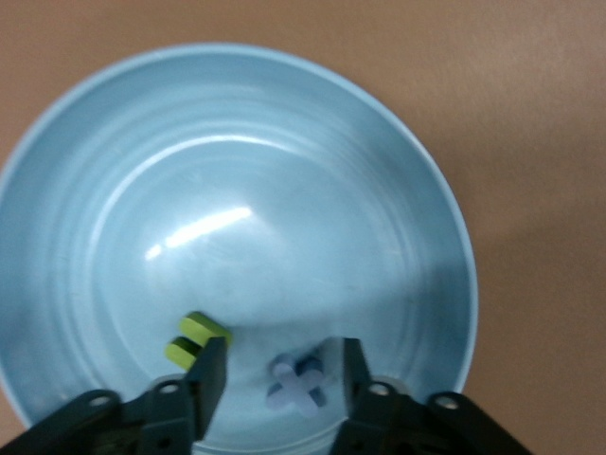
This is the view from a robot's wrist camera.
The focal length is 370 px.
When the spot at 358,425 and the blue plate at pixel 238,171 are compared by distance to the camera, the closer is the spot at 358,425.
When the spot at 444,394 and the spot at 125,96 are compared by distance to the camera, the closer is the spot at 444,394.
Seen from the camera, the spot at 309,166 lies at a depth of 15.4 cm.
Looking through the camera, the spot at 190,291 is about 16.6 cm away.
